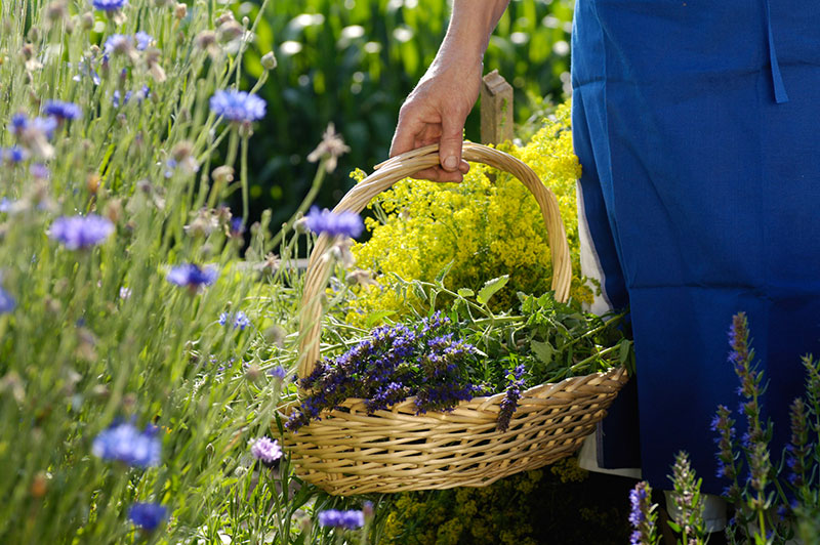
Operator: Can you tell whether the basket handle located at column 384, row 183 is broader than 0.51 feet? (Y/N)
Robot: Y
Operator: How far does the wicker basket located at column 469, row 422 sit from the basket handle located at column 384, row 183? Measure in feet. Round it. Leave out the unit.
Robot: 1
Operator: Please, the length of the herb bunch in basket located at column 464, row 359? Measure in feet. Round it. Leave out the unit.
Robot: 1
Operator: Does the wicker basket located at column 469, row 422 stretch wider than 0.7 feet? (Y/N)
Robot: Y
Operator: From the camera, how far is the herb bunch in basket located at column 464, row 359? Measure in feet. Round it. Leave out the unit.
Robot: 4
